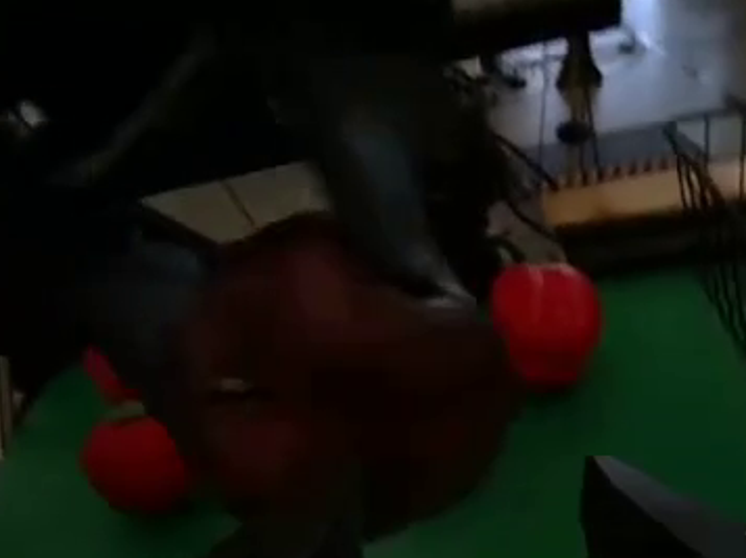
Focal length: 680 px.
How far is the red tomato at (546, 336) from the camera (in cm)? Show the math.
Physical size ≈ 7.7 cm
Endpoints: (546, 266), (546, 387)
Size in pixels = 387 - 266 = 121 px
Depth = focal length × physical size / size in pixels = 680 × 7.7 / 121 = 43.3 cm
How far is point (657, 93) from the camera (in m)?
3.249
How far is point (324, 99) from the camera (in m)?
0.127
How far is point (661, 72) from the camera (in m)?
3.490
